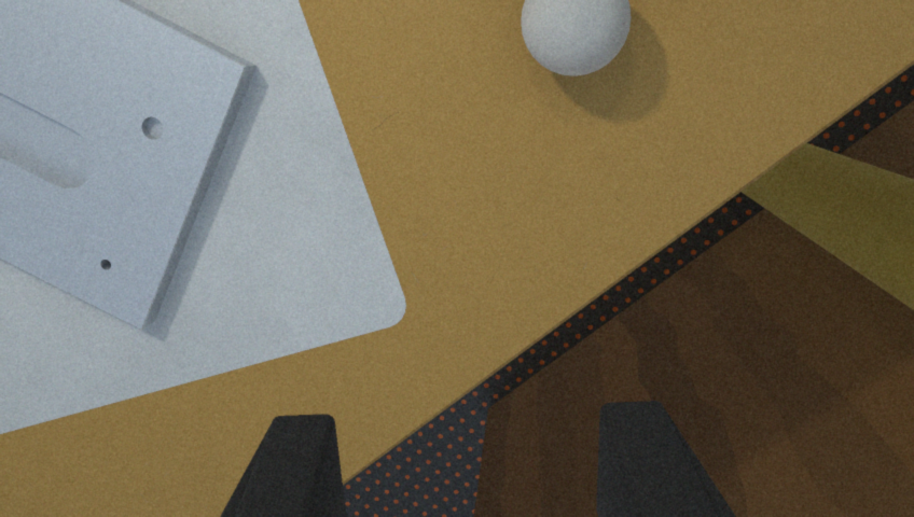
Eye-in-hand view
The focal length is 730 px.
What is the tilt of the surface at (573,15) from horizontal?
6 deg
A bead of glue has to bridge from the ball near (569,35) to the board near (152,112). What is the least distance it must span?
0.12 m
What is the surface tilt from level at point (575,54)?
38 deg
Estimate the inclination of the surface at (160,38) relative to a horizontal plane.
0 deg
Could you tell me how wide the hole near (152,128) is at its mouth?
0.01 m
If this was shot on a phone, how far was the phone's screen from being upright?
73 deg
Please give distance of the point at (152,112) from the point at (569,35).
0.19 m
